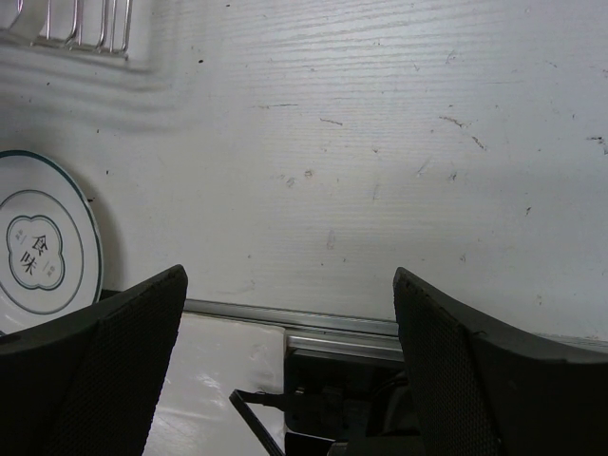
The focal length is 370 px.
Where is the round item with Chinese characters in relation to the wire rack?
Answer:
The round item is below the wire rack in the photo, on the left side.
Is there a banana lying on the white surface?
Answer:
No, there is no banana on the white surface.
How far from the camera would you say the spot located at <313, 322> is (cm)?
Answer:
29.0 centimeters
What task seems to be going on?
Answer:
Possibly handling or putting away dishes
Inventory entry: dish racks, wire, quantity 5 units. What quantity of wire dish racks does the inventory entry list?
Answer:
The entry lists 5 units.
